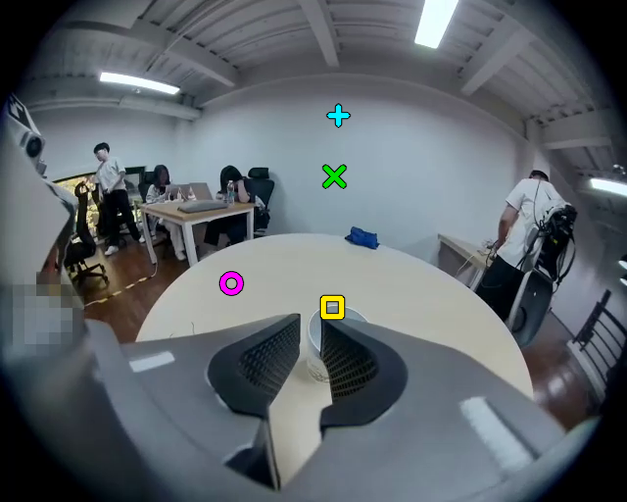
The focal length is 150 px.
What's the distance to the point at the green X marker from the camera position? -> About 1.6m.
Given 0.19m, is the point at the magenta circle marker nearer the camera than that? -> No.
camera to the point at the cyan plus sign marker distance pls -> About 1.4m.
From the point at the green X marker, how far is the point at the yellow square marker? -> About 1.7m.
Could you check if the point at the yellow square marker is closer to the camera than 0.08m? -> No.
